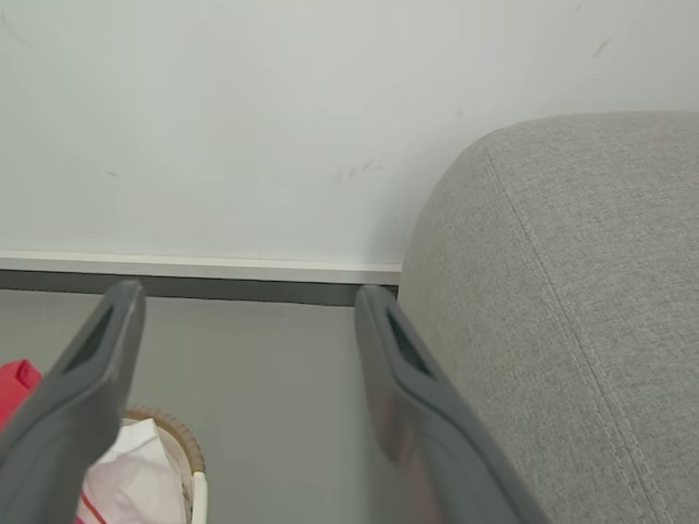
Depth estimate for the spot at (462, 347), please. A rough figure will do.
35 centimeters
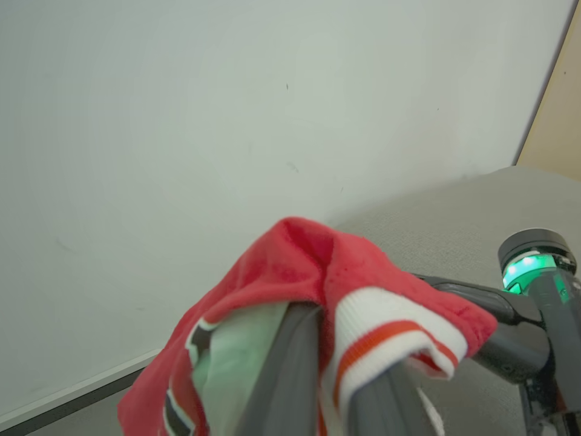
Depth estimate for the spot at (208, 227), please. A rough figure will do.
62 centimeters
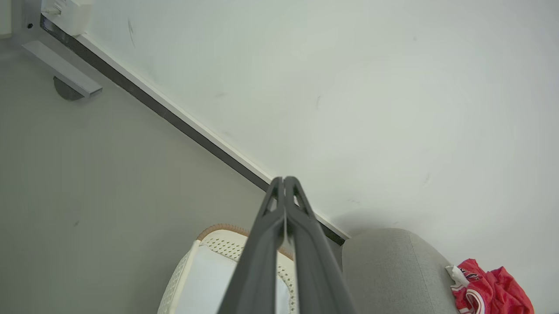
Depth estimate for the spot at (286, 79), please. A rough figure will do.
54 centimeters
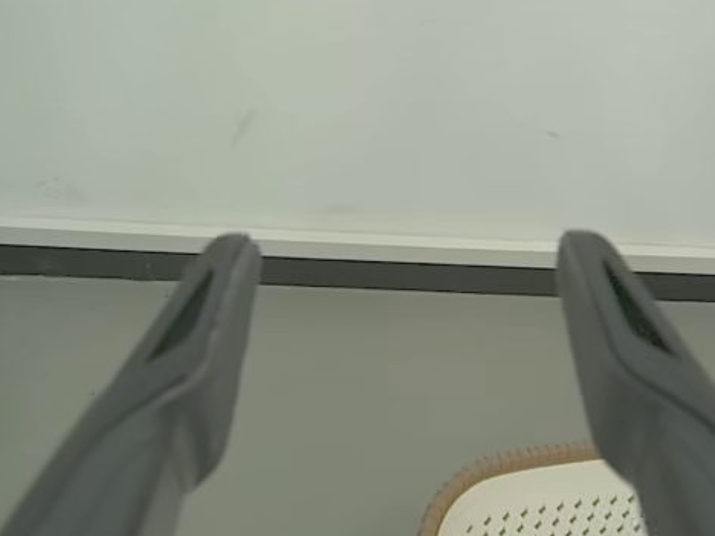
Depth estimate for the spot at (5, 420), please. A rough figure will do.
66 centimeters
